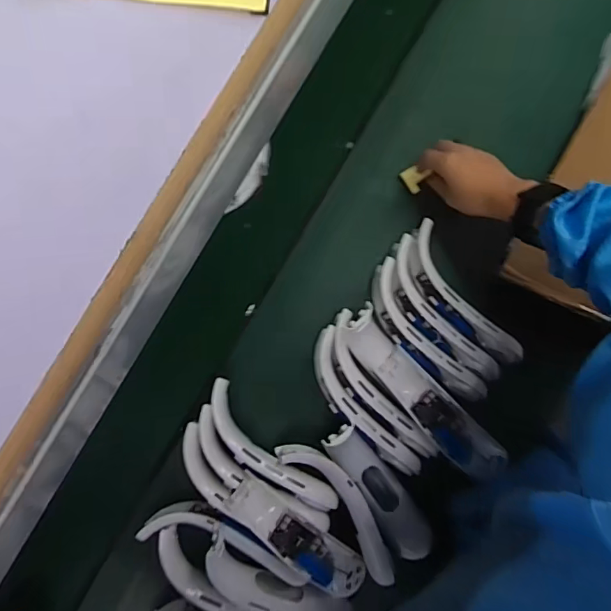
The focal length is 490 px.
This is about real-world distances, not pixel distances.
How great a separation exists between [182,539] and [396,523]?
25.2 centimetres

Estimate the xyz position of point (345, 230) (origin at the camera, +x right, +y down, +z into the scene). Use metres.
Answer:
(0.052, -0.096, 0.626)

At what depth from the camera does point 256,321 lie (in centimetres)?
60.8

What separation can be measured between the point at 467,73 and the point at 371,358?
0.44 metres

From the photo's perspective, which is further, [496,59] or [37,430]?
[496,59]

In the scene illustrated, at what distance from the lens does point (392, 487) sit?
579mm

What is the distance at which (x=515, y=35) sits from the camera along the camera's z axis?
66.3 centimetres

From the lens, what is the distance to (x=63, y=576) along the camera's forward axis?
1.615 ft

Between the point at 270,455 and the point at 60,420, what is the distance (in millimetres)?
413

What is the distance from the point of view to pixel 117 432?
21.60 inches

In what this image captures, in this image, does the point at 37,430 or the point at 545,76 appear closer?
the point at 37,430

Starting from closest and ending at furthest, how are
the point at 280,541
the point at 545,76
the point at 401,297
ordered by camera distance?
1. the point at 280,541
2. the point at 401,297
3. the point at 545,76

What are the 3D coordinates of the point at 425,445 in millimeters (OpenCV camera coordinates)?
(138, 160, 556)

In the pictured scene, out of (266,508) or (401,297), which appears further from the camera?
(401,297)

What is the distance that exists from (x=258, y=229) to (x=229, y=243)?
1.60 inches

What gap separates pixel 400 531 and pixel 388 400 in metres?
0.16

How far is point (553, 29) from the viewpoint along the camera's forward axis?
2.107 ft

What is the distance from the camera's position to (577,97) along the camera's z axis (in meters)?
0.63

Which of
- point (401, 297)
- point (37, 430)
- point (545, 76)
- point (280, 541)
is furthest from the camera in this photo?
point (545, 76)

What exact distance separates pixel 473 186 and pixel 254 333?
0.991ft

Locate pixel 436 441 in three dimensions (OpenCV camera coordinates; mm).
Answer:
(148, 154, 550)

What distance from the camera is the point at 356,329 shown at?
539mm

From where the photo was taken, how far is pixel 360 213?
2.046ft
